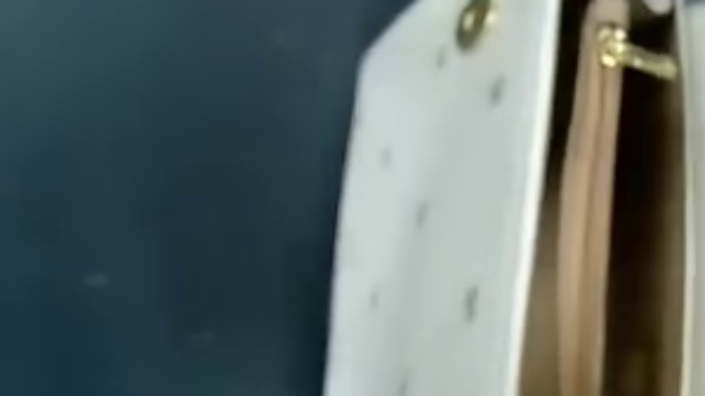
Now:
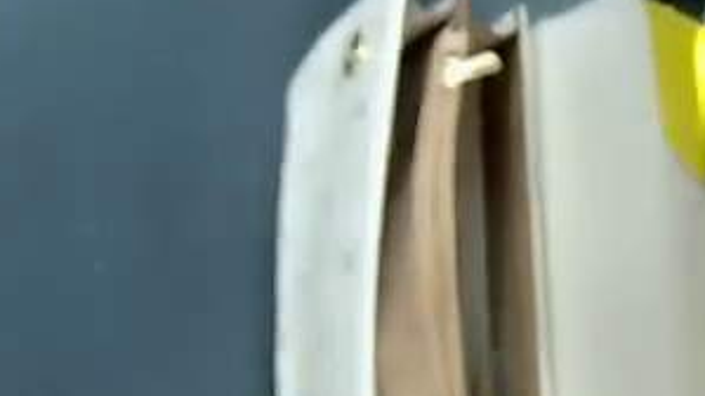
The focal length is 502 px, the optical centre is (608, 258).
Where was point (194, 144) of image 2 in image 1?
[206, 136]
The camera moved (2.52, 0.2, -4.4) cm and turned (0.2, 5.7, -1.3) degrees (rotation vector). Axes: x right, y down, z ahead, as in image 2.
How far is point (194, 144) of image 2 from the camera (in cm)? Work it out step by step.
Match in image 1: (206, 136)
Lens distortion: too large to triangulate
Depth ~ 18.0 cm
